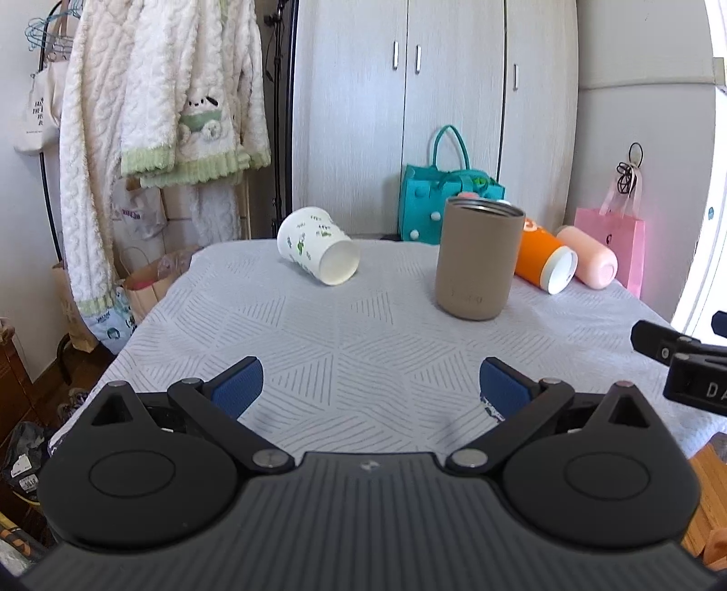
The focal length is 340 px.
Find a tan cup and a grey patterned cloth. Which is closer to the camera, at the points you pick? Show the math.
Tan cup: pixel (480, 230), depth ~ 26.5 cm
Grey patterned cloth: pixel (367, 366), depth ~ 23.9 cm
Compare the depths: 23.9 < 26.5
Answer: grey patterned cloth
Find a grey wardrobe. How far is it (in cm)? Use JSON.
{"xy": [385, 72], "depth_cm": 90.3}
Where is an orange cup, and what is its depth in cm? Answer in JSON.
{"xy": [546, 263], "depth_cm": 34.9}
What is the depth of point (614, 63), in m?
0.758
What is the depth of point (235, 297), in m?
0.319
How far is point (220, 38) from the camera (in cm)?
57.4
